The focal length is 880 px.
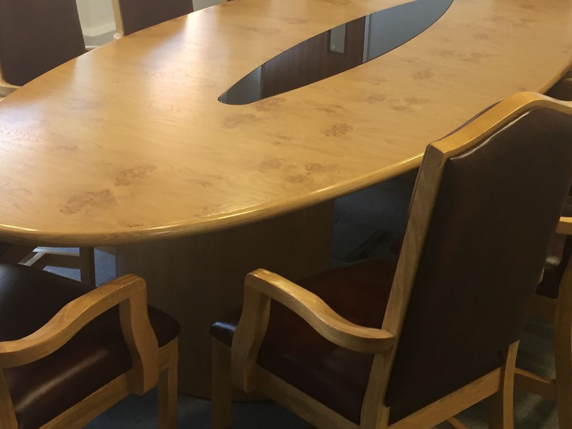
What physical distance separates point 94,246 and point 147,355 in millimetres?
317

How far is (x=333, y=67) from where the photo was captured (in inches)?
96.9

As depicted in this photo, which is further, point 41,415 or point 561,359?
point 561,359

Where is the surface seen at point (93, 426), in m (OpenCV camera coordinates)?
(-0.47, 0.51, 2.20)

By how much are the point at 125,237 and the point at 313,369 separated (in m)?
0.43

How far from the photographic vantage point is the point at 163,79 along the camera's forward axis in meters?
2.30

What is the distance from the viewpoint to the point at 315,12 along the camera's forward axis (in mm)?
3112

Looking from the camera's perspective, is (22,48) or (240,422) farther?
(22,48)

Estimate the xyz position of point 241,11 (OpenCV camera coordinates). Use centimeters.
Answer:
(-16, -71, 306)

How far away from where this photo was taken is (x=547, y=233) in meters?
1.59

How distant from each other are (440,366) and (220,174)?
56 centimetres

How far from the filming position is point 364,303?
5.95 ft

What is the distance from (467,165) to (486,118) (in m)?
0.08

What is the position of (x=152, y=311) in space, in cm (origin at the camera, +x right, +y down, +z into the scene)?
(-27, 20, 185)

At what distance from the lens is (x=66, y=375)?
162cm

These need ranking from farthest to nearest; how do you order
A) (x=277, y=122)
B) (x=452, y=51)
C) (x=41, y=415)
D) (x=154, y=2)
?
(x=154, y=2) > (x=452, y=51) > (x=277, y=122) > (x=41, y=415)

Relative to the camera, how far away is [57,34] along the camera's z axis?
2852 mm

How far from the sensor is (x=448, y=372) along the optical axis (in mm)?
1614

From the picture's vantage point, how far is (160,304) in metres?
2.23

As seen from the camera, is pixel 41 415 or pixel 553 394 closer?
pixel 41 415

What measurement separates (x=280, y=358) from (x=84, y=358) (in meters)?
0.36

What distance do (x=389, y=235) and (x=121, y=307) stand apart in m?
1.67

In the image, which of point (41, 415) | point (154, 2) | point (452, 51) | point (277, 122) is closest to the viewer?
point (41, 415)
